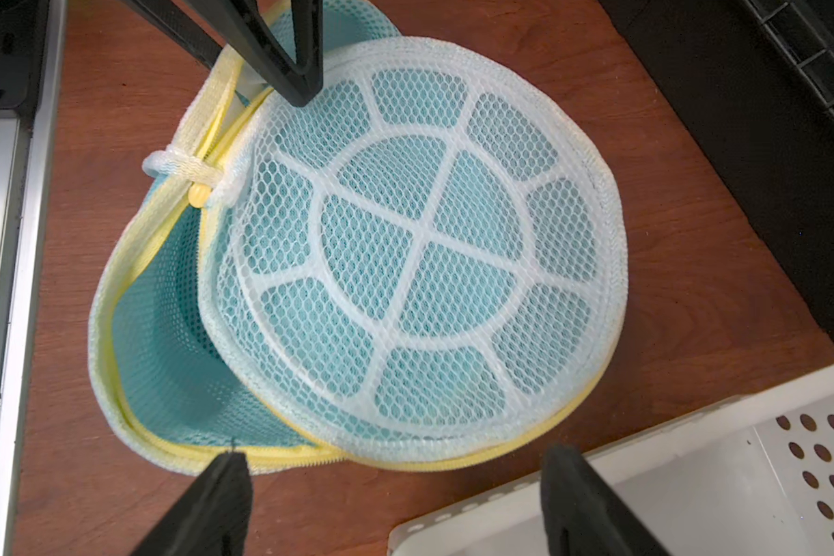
Which way, right or left, is the correct direction to pan the camera to centre the white basket @ (x=792, y=550)?
right
With pixel columns counted from the left edge, is the white basket @ (x=792, y=550)'s column minus the centre column positive or negative?
positive
